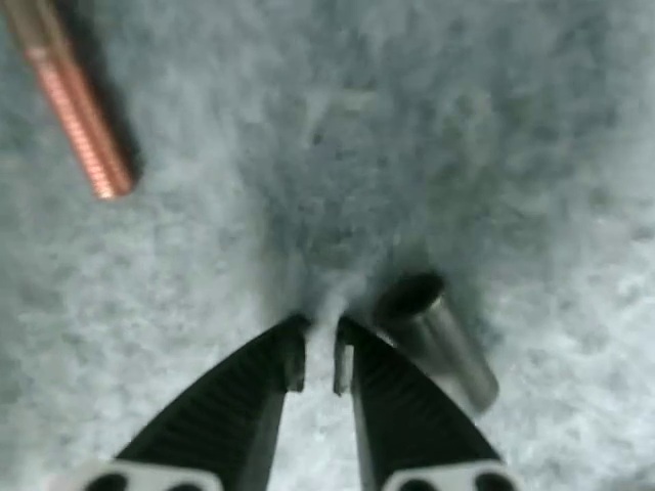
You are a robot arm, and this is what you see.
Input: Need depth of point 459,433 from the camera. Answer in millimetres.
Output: That's 85 mm.
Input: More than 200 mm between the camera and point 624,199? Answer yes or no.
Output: no
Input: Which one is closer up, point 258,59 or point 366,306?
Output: That's point 258,59.
